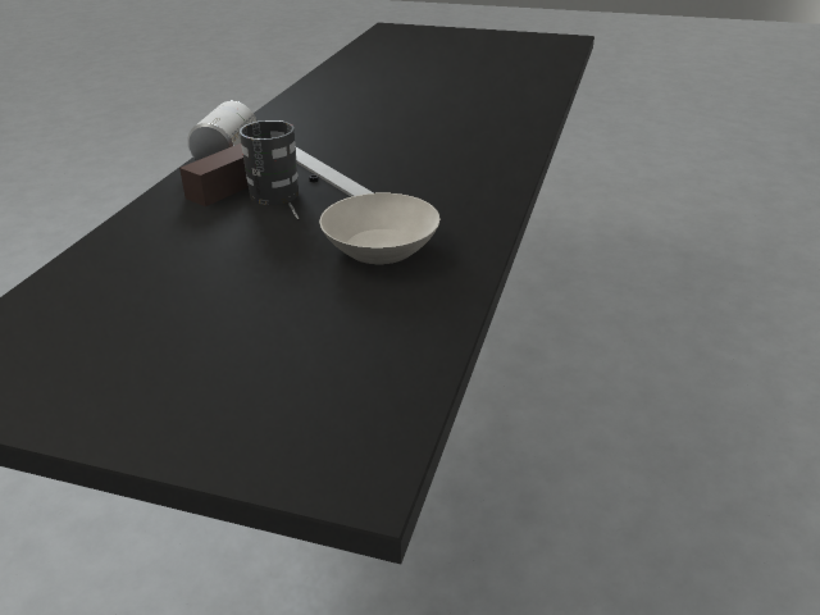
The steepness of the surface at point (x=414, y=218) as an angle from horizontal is 50 degrees.
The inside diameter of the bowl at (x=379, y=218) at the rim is 14.4 centimeters.
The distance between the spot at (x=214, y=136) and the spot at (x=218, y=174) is 10.3 centimeters.
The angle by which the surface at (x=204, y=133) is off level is 89 degrees.
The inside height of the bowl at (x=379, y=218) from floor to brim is 3.8 centimeters.
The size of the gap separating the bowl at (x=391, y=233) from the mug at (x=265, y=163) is 11.4 centimeters.
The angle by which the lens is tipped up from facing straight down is 56 degrees.
